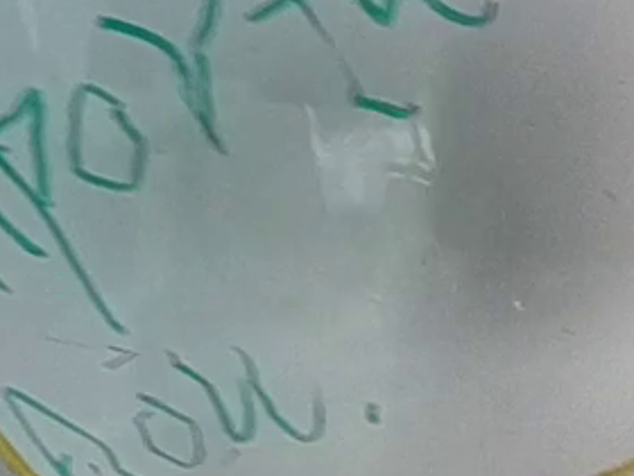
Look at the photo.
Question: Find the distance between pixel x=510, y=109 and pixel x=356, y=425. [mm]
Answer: About 96 mm, straight-line.

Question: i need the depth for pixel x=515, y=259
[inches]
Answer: I'd say 7.4 in.

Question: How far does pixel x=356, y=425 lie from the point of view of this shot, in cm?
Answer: Around 21.3 cm.

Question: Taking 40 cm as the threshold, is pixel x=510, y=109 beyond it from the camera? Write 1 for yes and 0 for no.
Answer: 0

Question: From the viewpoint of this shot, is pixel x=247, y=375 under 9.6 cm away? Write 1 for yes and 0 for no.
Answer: 0

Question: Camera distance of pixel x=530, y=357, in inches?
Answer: It's roughly 8.1 in from the lens.

